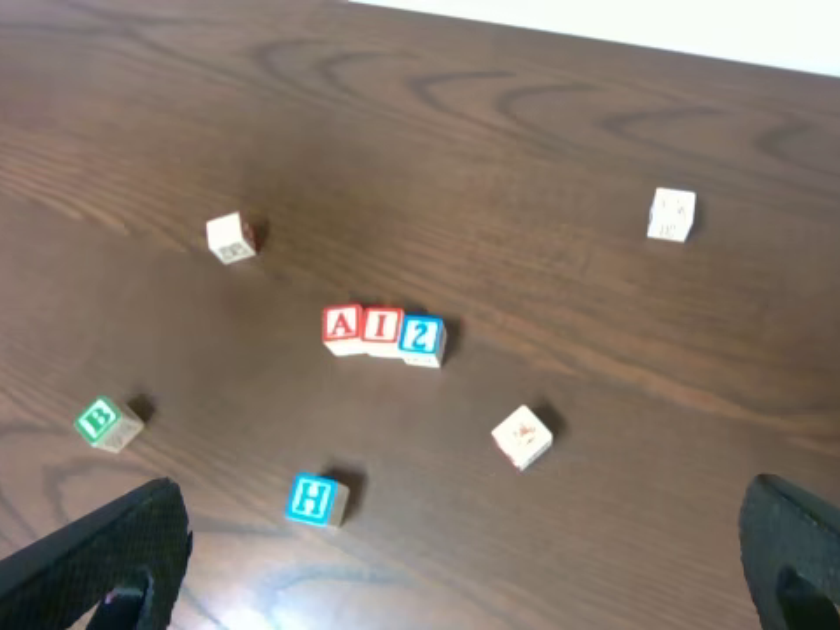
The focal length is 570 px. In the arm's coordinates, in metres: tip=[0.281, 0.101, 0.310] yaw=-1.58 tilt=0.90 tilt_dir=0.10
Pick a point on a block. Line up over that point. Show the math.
Block: at (524, 438)
Spot straight below the gripper: (522, 575)
Error right in the picture ≈ 0.006 m
Error up in the picture ≈ 0.085 m
Picture right, in the arm's axes = (cos(yaw), sin(yaw)) = (cos(-1.58), sin(-1.58)) = (-0.009, -1.000)
Picture up, in the arm's axes = (-sin(yaw), cos(yaw)) = (1.000, -0.009)
Move = error right × picture right + error up × picture up = 0.006 × (-0.009, -1.000) + 0.085 × (1.000, -0.009) = (0.085, -0.007) m
Target = tip + move = (0.281, 0.101) + (0.085, -0.007) = (0.366, 0.094) m
Length of the move = √(0.085² + (-0.007)²) = 0.085 m
Lined up before the move (within 0.02 m)? 0.085 ≥ 0.02, so no
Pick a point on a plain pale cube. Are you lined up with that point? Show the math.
Plain pale cube: at (672, 209)
Spot straight below the gripper: (522, 575)
Error right in the picture ≈ 0.132 m
Error up in the picture ≈ 0.262 m
Picture right, in the arm's axes = (cos(yaw), sin(yaw)) = (cos(-1.58), sin(-1.58)) = (-0.009, -1.000)
Picture up, in the arm's axes = (-sin(yaw), cos(yaw)) = (1.000, -0.009)
Move = error right × picture right + error up × picture up = 0.132 × (-0.009, -1.000) + 0.262 × (1.000, -0.009) = (0.261, -0.134) m
Target = tip + move = (0.281, 0.101) + (0.261, -0.134) = (0.542, -0.033) m
Length of the move = √(0.261² + (-0.134)²) = 0.293 m
Lined up (within 0.02 m)? 0.293 ≥ 0.02, so no
